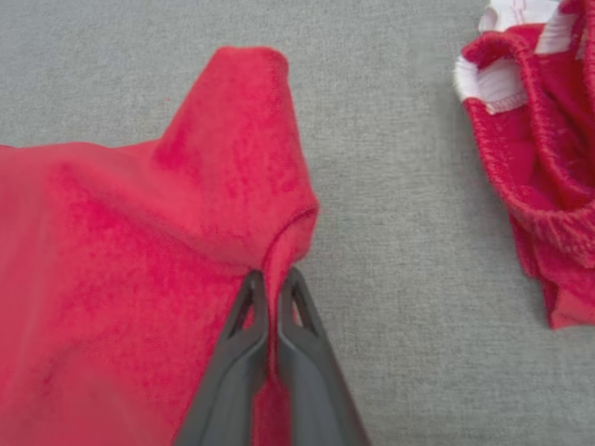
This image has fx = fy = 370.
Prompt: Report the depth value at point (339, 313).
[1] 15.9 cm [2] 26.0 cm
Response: [1] 15.9 cm

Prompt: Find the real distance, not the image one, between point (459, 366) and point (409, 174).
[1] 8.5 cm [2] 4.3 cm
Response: [1] 8.5 cm

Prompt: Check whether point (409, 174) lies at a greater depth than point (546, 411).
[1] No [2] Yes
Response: [2] Yes

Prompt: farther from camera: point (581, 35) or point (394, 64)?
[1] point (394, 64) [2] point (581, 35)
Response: [1] point (394, 64)

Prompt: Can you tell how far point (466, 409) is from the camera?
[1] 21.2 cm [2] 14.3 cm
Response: [2] 14.3 cm

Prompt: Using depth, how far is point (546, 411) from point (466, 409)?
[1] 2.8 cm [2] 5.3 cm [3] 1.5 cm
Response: [1] 2.8 cm

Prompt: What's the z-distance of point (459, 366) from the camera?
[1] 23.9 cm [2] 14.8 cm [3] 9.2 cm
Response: [2] 14.8 cm

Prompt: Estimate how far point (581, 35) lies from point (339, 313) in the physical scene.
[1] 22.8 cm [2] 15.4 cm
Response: [2] 15.4 cm

